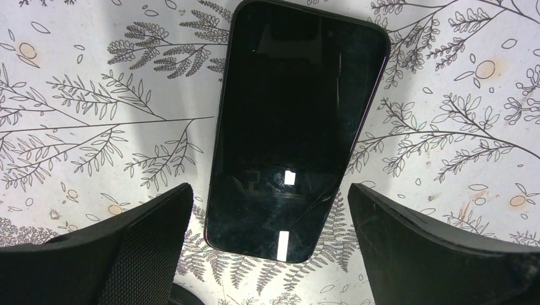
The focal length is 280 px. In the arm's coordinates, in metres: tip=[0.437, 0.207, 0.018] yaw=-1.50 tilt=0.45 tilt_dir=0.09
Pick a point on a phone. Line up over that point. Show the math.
Phone: at (308, 54)
Where the gripper would land: (271, 182)
Gap right in the picture ≈ 0.018 m
Gap up in the picture ≈ 0.068 m
Picture right, in the arm's axes = (cos(yaw), sin(yaw)) = (cos(-1.50), sin(-1.50)) = (0.071, -0.997)
Picture up, in the arm's axes = (-sin(yaw), cos(yaw)) = (0.997, 0.071)
Move = gap right × picture right + gap up × picture up = 0.018 × (0.071, -0.997) + 0.068 × (0.997, 0.071) = (0.069, -0.013) m
Target = tip + move = (0.437, 0.207) + (0.069, -0.013) = (0.506, 0.194) m
Distance to move = √(0.069² + (-0.013)²) = 0.070 m
Lined up before the move (within 0.02 m)? 0.070 ≥ 0.02, so no
